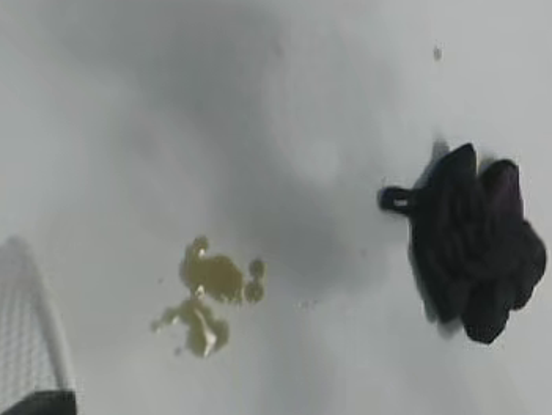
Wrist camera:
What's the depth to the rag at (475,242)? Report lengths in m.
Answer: Roughly 0.473 m
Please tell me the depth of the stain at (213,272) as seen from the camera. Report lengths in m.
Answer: Roughly 0.403 m
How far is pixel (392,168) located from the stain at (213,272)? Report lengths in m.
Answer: Roughly 0.131 m
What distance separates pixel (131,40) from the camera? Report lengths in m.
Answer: Roughly 0.378 m
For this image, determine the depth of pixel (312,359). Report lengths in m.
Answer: Roughly 0.439 m
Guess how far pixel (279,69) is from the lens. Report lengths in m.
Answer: Roughly 0.425 m
